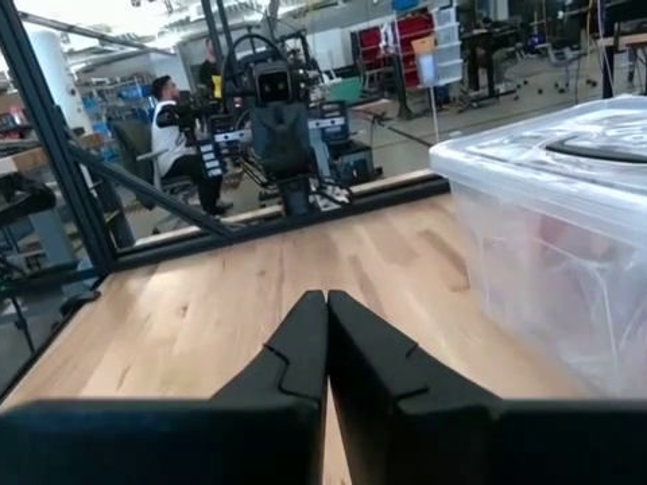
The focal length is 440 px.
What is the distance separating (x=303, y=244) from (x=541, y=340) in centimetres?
38.7

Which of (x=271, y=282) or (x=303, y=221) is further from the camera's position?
(x=303, y=221)

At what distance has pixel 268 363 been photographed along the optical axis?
68 mm

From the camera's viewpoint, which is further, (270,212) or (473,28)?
(473,28)

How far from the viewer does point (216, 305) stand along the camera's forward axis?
546mm

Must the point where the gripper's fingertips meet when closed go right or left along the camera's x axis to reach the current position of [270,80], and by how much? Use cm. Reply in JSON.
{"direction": "left", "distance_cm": 7.1}

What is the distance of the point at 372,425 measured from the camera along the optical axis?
0.230ft

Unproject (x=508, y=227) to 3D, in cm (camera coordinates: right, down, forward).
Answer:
(14.2, -1.2, 35.1)

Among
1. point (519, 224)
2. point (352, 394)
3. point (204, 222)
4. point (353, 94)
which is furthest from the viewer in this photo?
point (353, 94)

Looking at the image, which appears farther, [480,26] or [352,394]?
[480,26]

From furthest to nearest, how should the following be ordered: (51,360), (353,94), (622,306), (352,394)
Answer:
(353,94) → (51,360) → (622,306) → (352,394)

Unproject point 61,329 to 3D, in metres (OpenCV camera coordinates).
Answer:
(-0.365, 0.121, 0.579)

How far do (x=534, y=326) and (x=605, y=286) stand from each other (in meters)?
0.09

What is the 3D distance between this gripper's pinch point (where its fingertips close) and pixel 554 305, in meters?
0.28

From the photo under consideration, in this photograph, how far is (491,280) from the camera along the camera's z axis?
15.82 inches

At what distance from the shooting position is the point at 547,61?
15.497 feet

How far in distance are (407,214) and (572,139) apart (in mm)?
389

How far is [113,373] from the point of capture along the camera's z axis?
446 millimetres

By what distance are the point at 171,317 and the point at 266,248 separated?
0.677ft

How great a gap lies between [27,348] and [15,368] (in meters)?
0.07

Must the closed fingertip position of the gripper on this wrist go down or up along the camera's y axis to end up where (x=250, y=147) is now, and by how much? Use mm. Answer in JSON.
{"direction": "up", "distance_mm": 150}

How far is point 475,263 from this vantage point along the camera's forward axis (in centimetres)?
41.9

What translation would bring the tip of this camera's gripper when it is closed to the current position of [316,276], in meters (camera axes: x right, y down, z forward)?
(-0.012, 0.026, 0.458)

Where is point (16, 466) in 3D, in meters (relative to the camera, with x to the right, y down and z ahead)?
(-0.025, 0.018, 0.033)

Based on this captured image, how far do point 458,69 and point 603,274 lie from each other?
165.20 inches

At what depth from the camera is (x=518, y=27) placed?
15.342 ft

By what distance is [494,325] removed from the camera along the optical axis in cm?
39.6
